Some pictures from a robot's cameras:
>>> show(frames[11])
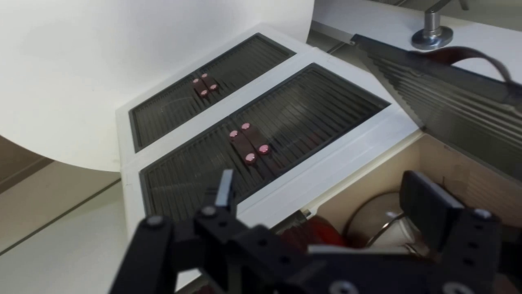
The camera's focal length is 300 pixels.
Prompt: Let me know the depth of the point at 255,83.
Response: Around 60.5 cm.

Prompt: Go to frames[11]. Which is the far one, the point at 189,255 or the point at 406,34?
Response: The point at 406,34 is the more distant one.

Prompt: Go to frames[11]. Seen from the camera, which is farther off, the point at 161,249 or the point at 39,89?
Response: The point at 39,89, I'd say.

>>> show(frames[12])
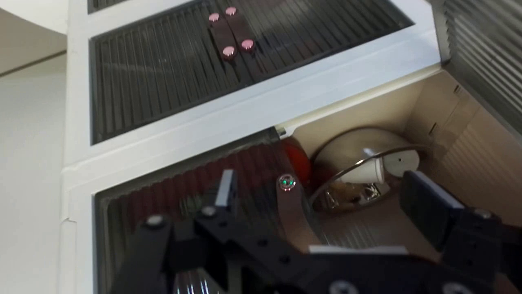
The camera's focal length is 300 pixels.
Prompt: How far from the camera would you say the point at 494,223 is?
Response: I'd estimate 11.5 cm.

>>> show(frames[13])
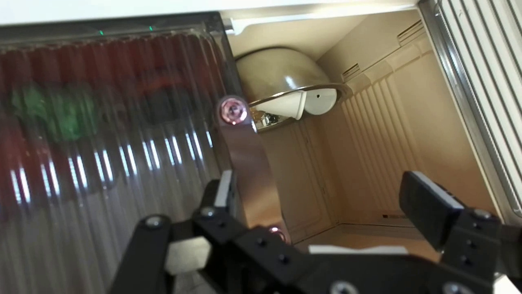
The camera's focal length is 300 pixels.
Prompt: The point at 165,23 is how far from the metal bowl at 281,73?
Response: About 18.4 cm.

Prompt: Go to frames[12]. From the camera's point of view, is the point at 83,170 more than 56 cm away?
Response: nope

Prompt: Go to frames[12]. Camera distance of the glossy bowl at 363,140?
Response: Depth: 41.9 cm.

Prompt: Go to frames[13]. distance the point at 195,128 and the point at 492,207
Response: roughly 28.8 cm

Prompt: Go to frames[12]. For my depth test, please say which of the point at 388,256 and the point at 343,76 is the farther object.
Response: It would be the point at 343,76.

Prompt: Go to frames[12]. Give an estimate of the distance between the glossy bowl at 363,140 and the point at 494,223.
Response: approx 31.1 cm

